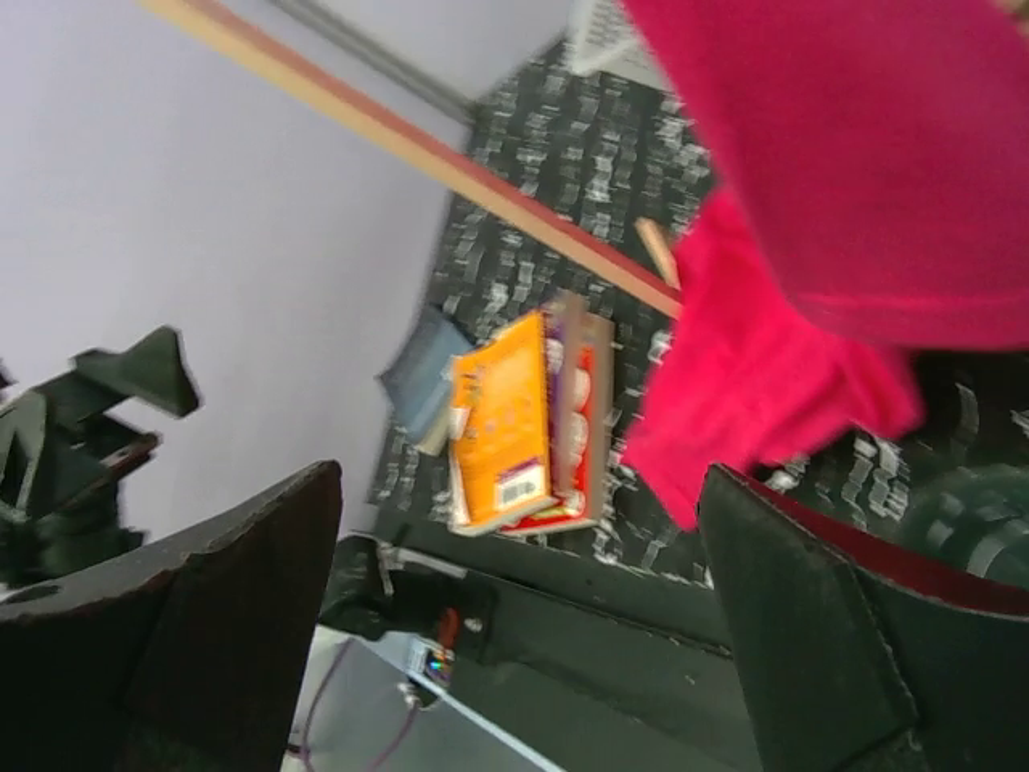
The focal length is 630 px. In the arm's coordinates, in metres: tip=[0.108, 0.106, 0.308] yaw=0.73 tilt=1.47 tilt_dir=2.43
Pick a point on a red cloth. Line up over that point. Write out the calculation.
Red cloth: at (751, 386)
Spot straight below the gripper: (988, 620)
Gap right in the picture ~ -0.074 m
Gap up in the picture ~ 0.155 m
Picture right, in the arm's axes = (cos(yaw), sin(yaw)) = (cos(0.73), sin(0.73)) = (0.745, 0.667)
Picture up, in the arm's axes = (-sin(yaw), cos(yaw)) = (-0.667, 0.745)
Move = gap right * picture right + gap up * picture up = -0.074 * (0.745, 0.667) + 0.155 * (-0.667, 0.745) = (-0.159, 0.066) m
Target = tip + move = (0.108, 0.106) + (-0.159, 0.066) = (-0.051, 0.172) m
Length of the move = sqrt((-0.159)**2 + 0.066**2) = 0.172 m
Already lined up (within 0.02 m)? 0.172 >= 0.02, so no
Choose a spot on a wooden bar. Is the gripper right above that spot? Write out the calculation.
Wooden bar: at (330, 95)
Spot straight below the gripper: (988, 620)
Gap right in the picture ~ -0.105 m
Gap up in the picture ~ 0.234 m
Picture right, in the arm's axes = (cos(yaw), sin(yaw)) = (cos(0.73), sin(0.73)) = (0.745, 0.667)
Picture up, in the arm's axes = (-sin(yaw), cos(yaw)) = (-0.667, 0.745)
Move = gap right * picture right + gap up * picture up = -0.105 * (0.745, 0.667) + 0.234 * (-0.667, 0.745) = (-0.234, 0.104) m
Target = tip + move = (0.108, 0.106) + (-0.234, 0.104) = (-0.126, 0.210) m
Length of the move = sqrt((-0.234)**2 + 0.104**2) = 0.256 m
Lined up (within 0.02 m)? 0.256 >= 0.02, so no
